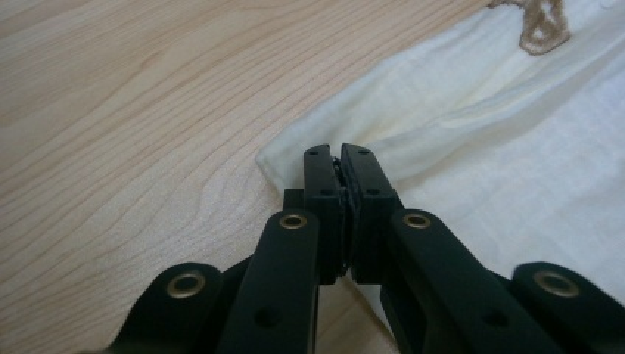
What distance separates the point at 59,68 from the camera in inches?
5.69

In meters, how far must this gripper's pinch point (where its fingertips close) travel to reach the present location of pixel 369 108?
0.033

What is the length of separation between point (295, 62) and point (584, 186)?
119 mm

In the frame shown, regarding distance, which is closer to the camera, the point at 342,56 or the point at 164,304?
the point at 164,304

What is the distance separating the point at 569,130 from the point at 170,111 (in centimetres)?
15.7

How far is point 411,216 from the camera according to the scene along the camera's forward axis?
0.076 meters

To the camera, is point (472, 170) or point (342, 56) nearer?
point (472, 170)

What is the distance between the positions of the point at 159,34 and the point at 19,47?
67 millimetres

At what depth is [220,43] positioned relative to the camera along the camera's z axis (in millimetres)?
146

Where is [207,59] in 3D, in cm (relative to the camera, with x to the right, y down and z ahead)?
(-4.6, -5.2, 14.2)

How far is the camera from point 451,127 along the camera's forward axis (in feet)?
0.398

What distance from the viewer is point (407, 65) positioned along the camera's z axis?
0.135m

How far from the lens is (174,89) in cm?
13.6

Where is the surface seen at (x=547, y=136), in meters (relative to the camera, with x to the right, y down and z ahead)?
(0.089, -0.015, 0.119)

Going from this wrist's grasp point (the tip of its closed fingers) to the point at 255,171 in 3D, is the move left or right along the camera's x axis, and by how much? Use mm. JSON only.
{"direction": "left", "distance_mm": 31}

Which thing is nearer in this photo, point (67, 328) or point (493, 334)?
point (493, 334)

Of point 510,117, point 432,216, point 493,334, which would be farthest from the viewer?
point 510,117

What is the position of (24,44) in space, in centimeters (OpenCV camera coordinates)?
(-13.7, -6.3, 15.1)

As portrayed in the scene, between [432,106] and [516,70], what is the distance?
41 mm

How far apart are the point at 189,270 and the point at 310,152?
0.173 ft

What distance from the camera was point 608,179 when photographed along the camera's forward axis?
0.365ft

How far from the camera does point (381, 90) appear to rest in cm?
13.0

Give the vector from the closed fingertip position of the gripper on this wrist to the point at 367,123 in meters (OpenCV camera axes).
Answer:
(0.009, -0.026, 0.001)

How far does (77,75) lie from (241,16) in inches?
3.10

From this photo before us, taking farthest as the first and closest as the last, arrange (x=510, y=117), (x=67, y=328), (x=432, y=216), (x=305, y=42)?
(x=305, y=42) → (x=510, y=117) → (x=67, y=328) → (x=432, y=216)

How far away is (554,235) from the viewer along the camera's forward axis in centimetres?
10.4

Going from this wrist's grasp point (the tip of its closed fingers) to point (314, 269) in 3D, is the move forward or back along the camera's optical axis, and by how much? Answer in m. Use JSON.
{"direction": "back", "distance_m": 0.051}
